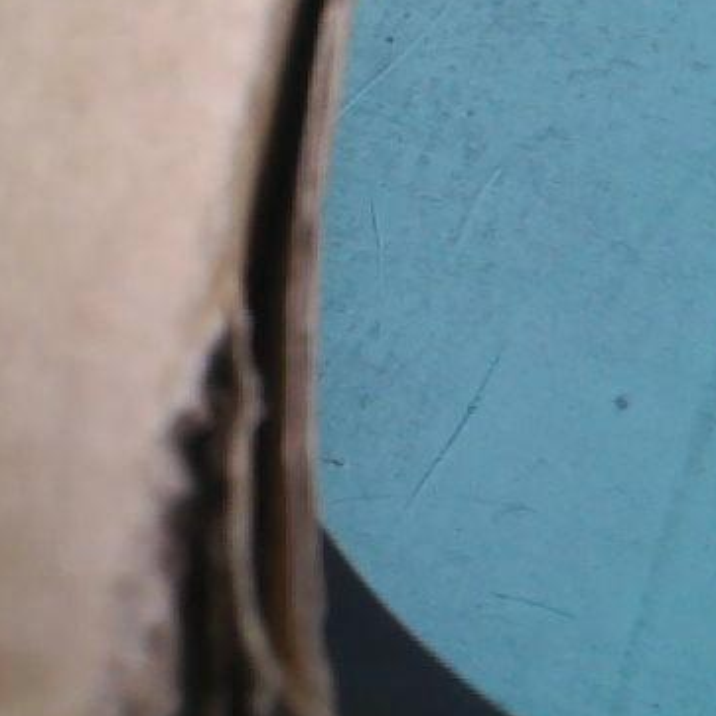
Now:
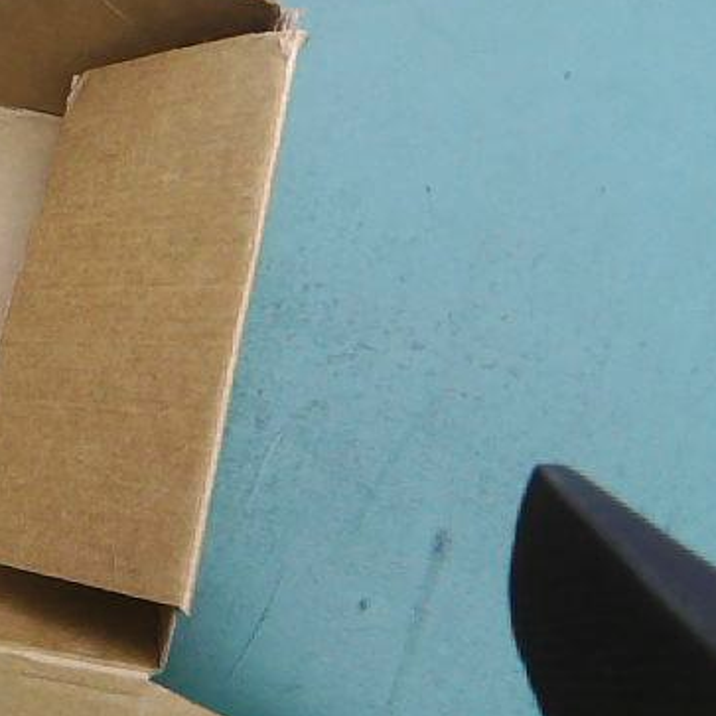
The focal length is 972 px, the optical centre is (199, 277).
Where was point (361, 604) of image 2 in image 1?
[619, 401]
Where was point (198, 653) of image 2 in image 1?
[377, 449]
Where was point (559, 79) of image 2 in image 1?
out of view
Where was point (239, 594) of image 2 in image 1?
[438, 374]
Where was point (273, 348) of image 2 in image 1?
[490, 57]
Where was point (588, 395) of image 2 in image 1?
out of view
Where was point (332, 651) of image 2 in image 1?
[575, 463]
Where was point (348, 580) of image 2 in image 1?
[599, 368]
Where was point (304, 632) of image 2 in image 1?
[534, 433]
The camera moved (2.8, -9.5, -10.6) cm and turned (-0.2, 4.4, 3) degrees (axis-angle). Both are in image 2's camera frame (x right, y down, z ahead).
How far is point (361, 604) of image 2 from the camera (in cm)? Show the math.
Same point in image 1: (619, 401)
Lens distortion: small
With the camera's turn undone = (619, 401) rotated by (0.2, -4.4, -3) degrees = (539, 374)
Disparity in y = 374 - 604 = -230 px
Pixels from centre = 374 - 277 = 97 px
Depth = (focal length · move down - pixels from centre · move ahead) / disparity = (972 · (-9.5) - 97 · (-10.6)) / (-230) = (-9234 - (-1028.2)) / (-230) = -8205.8 / (-230) = 35.7 cm
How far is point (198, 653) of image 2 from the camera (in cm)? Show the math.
Same point in image 1: (377, 449)
Lens distortion: small
With the camera's turn undone = (377, 449) rotated by (0.2, -4.4, -3) degrees = (309, 436)
Disparity in y = 436 - 653 = -217 px
Pixels from centre = 436 - 277 = 159 px
Depth = (focal length · move down - pixels from centre · move ahead) / disparity = (972 · (-9.5) - 159 · (-10.6)) / (-217) = (-9234 - (-1685.4)) / (-217) = -7548.6 / (-217) = 34.8 cm
